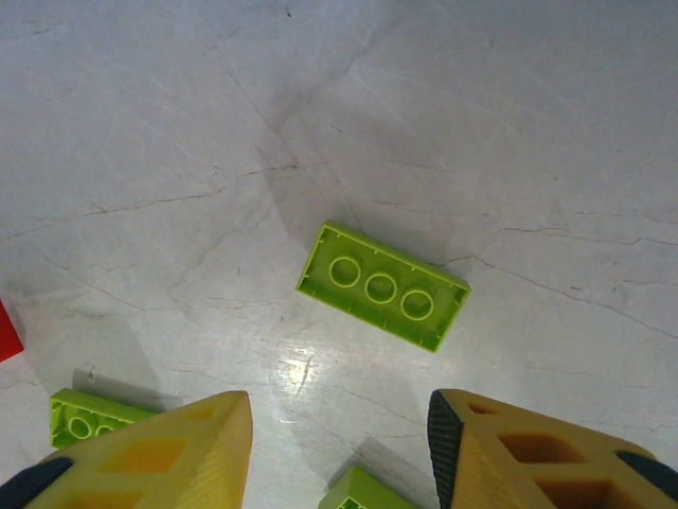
* **the green lego at [356, 490] from fingertips, gripper axes:** 0.009 meters to the right, then 0.107 meters down, then 0.055 meters forward
* **fingertips to the lime-green lego at [368, 280]:** 0.081 meters
